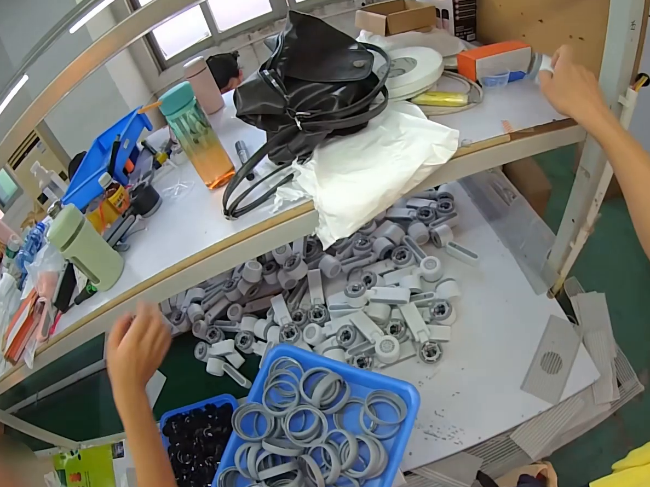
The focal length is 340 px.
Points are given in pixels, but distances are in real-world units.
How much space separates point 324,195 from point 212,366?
2.404 feet

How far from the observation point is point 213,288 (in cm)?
111.7

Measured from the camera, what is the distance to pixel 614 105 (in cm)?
36.7

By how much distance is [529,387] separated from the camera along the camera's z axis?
632 mm

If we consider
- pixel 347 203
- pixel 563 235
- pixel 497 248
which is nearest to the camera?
pixel 347 203

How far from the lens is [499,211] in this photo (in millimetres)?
947

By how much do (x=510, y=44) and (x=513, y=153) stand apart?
11.79 inches

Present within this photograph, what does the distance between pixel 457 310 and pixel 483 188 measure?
47.5cm

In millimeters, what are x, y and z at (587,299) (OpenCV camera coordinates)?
(732, 148, 728)

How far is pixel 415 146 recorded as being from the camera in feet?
1.457

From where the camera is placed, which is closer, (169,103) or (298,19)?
(169,103)

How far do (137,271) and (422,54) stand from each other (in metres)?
0.653

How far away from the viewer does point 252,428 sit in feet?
1.516

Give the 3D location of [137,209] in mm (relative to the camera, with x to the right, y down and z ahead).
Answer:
(-389, -75, 611)

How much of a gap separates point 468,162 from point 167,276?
1.652 feet

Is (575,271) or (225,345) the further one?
(575,271)

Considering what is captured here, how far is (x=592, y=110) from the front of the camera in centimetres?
28.2

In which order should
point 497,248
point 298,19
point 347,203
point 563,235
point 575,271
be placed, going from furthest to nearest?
point 575,271 → point 497,248 → point 563,235 → point 298,19 → point 347,203

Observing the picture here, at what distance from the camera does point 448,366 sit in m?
0.739

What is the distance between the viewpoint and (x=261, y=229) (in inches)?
19.19

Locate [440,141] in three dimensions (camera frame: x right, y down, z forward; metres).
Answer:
(0.151, -0.143, 0.426)

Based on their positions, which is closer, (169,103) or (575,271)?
(169,103)

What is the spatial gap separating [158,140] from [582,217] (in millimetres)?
1096
